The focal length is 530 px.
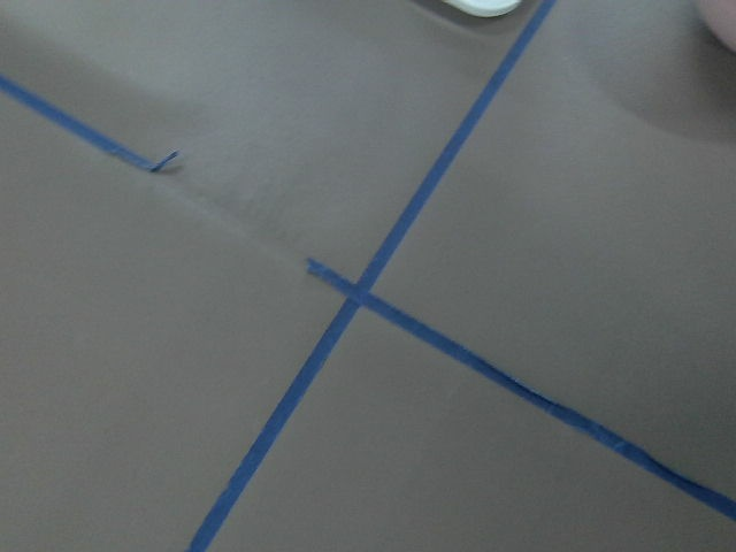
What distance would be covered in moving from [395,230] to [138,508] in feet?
0.736

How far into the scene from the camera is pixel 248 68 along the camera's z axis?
0.403 meters

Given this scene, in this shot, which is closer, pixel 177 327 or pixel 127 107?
pixel 177 327

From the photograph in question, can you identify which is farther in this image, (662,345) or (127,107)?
(127,107)

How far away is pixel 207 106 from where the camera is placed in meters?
0.389

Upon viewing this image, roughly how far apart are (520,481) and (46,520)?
262mm

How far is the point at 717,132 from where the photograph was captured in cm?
39.7

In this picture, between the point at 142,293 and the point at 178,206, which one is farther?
the point at 178,206

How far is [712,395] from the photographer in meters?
0.327

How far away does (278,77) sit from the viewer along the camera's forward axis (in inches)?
15.78

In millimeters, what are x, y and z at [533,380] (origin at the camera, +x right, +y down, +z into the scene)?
(100, 62, 326)

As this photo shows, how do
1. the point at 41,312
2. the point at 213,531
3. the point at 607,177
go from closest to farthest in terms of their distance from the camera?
1. the point at 213,531
2. the point at 41,312
3. the point at 607,177

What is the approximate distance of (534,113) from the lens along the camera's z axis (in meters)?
0.397

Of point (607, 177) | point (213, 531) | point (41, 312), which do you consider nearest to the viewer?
point (213, 531)

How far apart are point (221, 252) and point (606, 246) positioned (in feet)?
0.839

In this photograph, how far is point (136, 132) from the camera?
37.9 centimetres

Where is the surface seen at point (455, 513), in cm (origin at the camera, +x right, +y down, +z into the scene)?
(4.9, 13.1, 30.0)

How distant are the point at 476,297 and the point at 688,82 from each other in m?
0.252

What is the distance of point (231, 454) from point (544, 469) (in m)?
0.180

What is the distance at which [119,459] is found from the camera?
0.986ft

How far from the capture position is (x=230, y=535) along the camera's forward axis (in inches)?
11.38

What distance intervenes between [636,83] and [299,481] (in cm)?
37.6

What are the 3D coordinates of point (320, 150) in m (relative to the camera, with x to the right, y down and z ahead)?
(-0.034, -0.092, 0.379)
